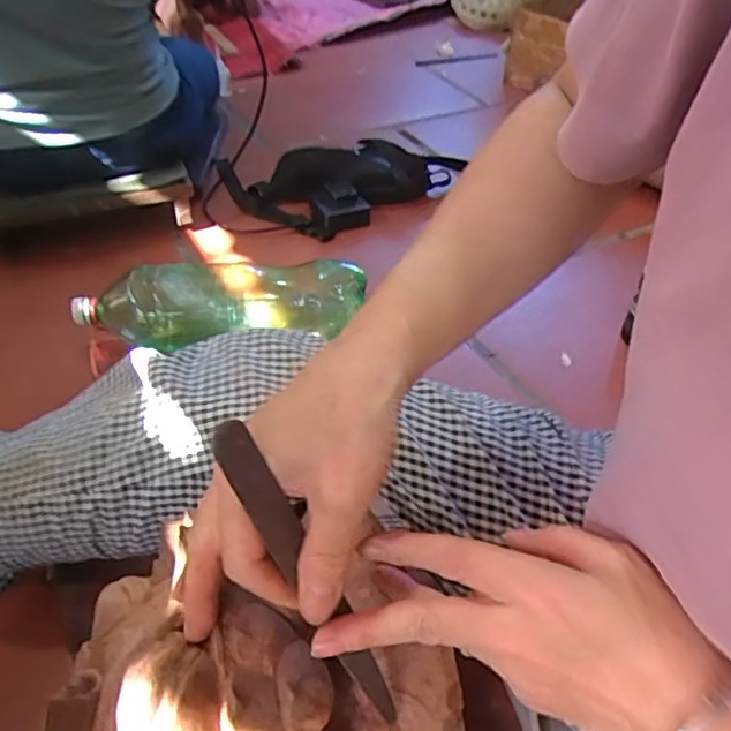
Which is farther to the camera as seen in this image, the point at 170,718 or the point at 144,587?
the point at 144,587

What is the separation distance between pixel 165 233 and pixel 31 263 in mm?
179

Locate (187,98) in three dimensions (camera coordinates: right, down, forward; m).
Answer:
(-0.286, -0.429, 1.050)

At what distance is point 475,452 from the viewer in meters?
0.429

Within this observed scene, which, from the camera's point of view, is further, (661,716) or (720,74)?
(661,716)

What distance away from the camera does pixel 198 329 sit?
817mm

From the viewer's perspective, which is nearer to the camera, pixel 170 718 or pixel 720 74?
pixel 720 74

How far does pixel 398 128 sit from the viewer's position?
132.2 centimetres

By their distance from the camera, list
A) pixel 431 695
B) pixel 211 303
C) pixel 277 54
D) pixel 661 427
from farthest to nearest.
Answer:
pixel 277 54 > pixel 211 303 > pixel 431 695 > pixel 661 427

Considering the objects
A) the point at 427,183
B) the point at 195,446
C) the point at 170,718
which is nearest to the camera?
the point at 170,718

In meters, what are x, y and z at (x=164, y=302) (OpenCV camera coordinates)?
(-0.228, -0.071, 0.739)

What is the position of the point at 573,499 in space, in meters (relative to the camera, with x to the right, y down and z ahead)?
(0.130, 0.084, 0.407)

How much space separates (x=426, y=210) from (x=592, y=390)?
0.423m

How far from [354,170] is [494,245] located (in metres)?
0.741

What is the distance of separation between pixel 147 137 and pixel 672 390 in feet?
2.837

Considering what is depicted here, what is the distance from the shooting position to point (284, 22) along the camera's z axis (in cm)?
160.0

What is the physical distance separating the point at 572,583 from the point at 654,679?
0.045 meters

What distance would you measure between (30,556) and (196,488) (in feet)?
0.515

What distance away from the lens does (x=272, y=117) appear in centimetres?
114.6

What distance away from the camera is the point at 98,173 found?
0.872 metres

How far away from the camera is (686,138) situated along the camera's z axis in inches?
9.16

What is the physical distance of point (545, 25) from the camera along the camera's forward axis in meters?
1.437

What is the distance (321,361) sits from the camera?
0.947 ft
